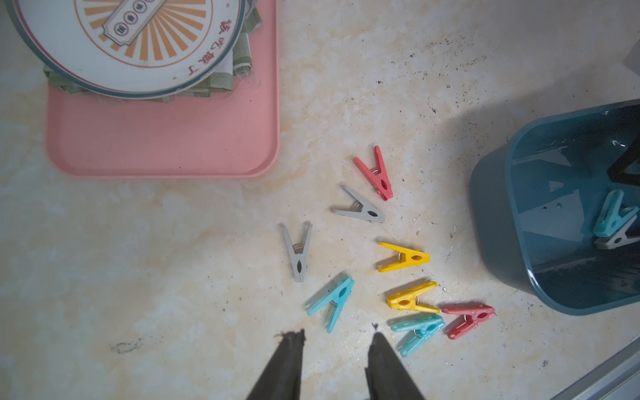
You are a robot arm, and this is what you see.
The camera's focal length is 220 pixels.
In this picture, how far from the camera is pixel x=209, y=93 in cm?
23.4 centimeters.
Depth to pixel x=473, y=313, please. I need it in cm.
23.5 centimeters.
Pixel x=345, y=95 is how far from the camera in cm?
25.0 centimeters.
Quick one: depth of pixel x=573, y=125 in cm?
21.8 centimeters.
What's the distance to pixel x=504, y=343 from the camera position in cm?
24.8 centimeters.
